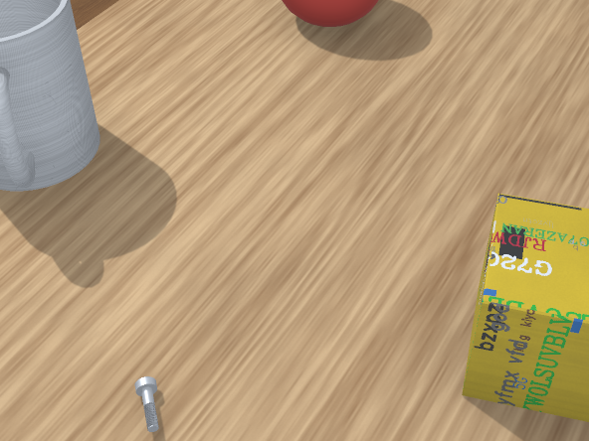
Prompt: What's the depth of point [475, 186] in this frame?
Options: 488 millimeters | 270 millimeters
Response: 488 millimeters

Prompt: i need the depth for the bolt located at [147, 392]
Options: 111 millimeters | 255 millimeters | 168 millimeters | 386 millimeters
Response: 386 millimeters

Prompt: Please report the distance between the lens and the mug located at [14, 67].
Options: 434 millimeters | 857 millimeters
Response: 434 millimeters

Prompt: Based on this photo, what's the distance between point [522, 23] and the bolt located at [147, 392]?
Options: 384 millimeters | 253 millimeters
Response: 384 millimeters

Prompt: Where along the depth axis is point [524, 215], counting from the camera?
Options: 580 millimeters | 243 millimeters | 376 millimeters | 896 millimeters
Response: 376 millimeters

